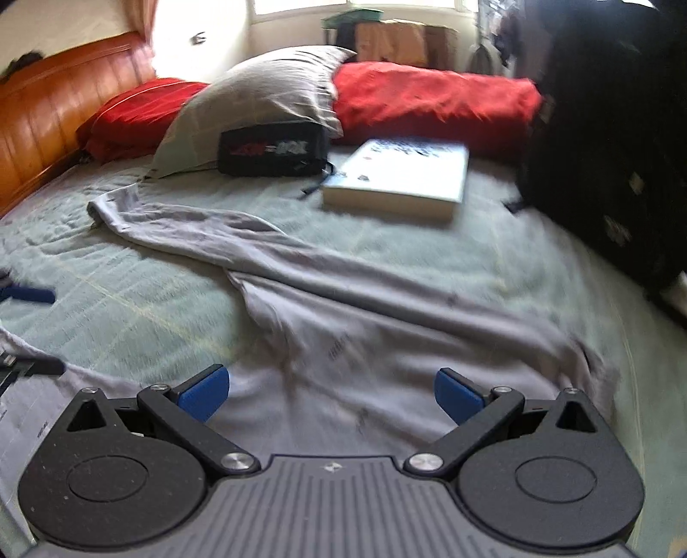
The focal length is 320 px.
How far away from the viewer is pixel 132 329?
265mm

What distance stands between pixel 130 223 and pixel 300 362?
16.31 inches

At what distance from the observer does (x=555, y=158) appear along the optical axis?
0.35 metres

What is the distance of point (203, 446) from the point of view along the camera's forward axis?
6.0 cm

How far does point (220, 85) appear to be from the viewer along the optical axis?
1.950 ft

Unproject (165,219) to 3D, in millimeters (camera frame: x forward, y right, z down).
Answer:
(435, -258, -118)

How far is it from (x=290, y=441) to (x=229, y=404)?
0.160ft

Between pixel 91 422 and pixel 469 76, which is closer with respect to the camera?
pixel 91 422

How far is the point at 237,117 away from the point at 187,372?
0.51 m

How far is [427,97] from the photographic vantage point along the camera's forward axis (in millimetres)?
595

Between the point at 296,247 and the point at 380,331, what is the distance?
0.14 meters

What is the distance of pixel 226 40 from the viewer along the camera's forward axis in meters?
1.67

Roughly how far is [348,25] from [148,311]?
1.75 metres

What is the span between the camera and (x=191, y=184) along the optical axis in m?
0.54

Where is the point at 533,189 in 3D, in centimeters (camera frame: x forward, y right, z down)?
(40.0, 30.7, -16.2)

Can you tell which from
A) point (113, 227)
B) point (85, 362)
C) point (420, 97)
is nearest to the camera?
point (85, 362)

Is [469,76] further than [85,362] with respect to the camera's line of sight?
Yes

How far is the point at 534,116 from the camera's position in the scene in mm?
371

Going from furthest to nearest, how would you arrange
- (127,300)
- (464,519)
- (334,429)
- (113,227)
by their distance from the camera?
(113,227)
(127,300)
(334,429)
(464,519)

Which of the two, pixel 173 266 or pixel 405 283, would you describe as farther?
pixel 173 266

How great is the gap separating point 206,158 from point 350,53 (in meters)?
0.70

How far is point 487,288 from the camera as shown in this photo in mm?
277

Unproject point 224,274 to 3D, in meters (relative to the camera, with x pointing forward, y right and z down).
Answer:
(0.316, -0.112, -0.022)
